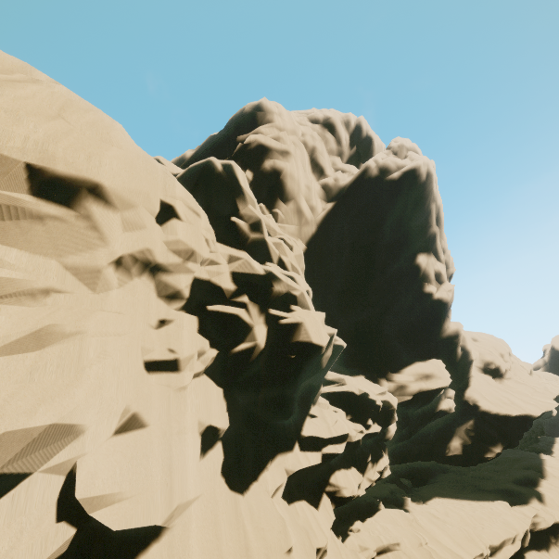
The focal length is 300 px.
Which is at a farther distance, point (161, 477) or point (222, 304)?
point (222, 304)

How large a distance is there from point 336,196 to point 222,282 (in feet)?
59.2

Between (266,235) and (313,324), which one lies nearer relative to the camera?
(313,324)

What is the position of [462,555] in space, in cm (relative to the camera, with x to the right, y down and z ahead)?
(991, 1492, 1608)

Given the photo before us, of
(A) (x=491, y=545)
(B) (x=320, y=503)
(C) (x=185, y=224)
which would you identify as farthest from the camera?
(A) (x=491, y=545)

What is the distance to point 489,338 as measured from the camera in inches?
1471

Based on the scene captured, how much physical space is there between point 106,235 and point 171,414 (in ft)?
16.1

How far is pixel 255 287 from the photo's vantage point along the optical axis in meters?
11.9

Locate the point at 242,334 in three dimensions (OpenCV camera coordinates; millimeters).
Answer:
(-1381, 2050, 11298)

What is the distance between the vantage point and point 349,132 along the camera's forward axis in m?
31.1

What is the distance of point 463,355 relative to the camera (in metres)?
30.7

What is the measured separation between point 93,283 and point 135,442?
3.70 metres

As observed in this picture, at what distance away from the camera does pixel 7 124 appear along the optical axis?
16.8ft

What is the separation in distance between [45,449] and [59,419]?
0.53 m

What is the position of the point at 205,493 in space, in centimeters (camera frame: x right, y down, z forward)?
(-202, 587, 832)

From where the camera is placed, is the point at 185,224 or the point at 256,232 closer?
the point at 185,224

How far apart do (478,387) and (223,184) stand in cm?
3242

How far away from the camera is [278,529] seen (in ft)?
29.1

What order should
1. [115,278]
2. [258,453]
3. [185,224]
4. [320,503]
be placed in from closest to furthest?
1. [115,278]
2. [185,224]
3. [258,453]
4. [320,503]

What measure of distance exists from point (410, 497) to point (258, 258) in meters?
23.7

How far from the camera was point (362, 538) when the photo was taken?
1617 cm

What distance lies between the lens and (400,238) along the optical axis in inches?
1102

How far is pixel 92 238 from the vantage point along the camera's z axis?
683cm
